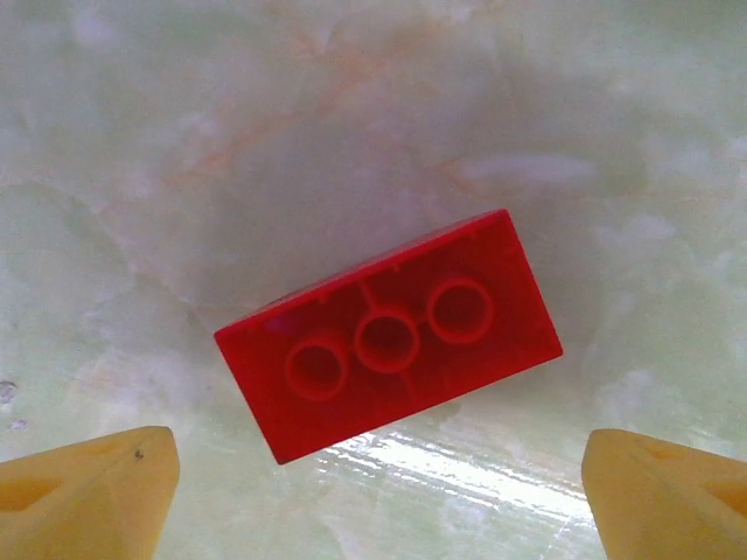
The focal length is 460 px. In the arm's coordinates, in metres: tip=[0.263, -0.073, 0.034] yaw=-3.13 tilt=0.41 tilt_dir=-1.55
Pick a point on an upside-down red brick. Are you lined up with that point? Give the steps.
Upside-down red brick: at (391, 336)
Spot straight below the gripper: (378, 420)
Offset right in the picture: about 0.002 m
Offset up in the picture: about 0.018 m
Picture right, in the arm's axes = (cos(yaw), sin(yaw)) = (cos(-3.13), sin(-3.13)) = (-1.000, -0.012)
Picture up, in the arm's axes = (-sin(yaw), cos(yaw)) = (0.012, -1.000)
Move = offset right * picture right + offset up * picture up = 0.002 * (-1.000, -0.012) + 0.018 * (0.012, -1.000) = (-0.002, -0.018) m
Target = tip + move = (0.263, -0.073) + (-0.002, -0.018) = (0.261, -0.091) m
Distance to move = sqrt((-0.002)^2 + (-0.018)^2) = 0.018 m
Lined up (within 0.02 m)? 0.018 < 0.02, so yes
